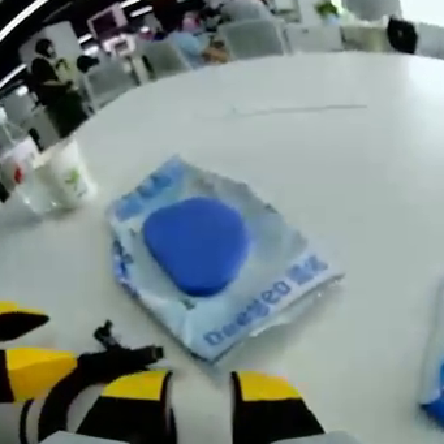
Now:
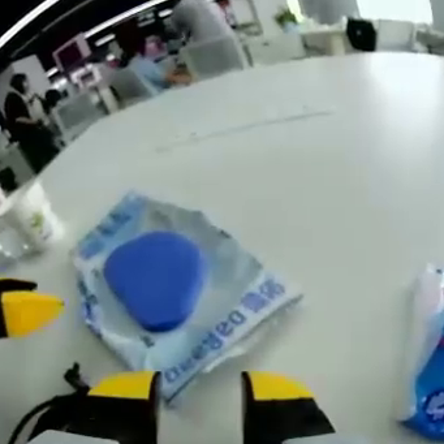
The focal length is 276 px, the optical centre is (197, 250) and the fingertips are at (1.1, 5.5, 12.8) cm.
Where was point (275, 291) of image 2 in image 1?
[318, 267]
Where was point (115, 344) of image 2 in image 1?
[152, 305]
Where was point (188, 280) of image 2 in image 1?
[231, 248]
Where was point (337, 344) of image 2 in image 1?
[373, 324]
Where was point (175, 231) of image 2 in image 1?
[218, 199]
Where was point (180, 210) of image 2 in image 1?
[224, 180]
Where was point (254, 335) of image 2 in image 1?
[298, 306]
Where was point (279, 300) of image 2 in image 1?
[322, 275]
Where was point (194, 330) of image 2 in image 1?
[238, 296]
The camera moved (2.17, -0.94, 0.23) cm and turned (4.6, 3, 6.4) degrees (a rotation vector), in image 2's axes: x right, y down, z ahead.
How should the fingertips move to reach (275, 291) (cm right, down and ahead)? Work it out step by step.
Same point in image 1: (318, 267)
Lens distortion: too large to triangulate
Depth ≈ 16.1 cm
Right of the camera ≈ 4.7 cm
Down from the camera ≈ 2.5 cm
From the fingertips = (right, down, depth) − fingertips = (4.7, 2.5, 16.1) − (1.1, 5.5, 12.8) = (3.6, -3.0, 3.3) cm
Between the fingers? no
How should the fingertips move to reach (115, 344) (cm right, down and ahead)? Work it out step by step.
Same point in image 1: (152, 305)
Lens distortion: too large to triangulate
Depth ≈ 17.4 cm
Right of the camera ≈ -5.6 cm
Down from the camera ≈ 6.4 cm
From the fingertips = (right, down, depth) − fingertips = (-5.6, 6.4, 17.4) − (1.1, 5.5, 12.8) = (-6.7, 0.9, 4.6) cm
Between the fingers? no
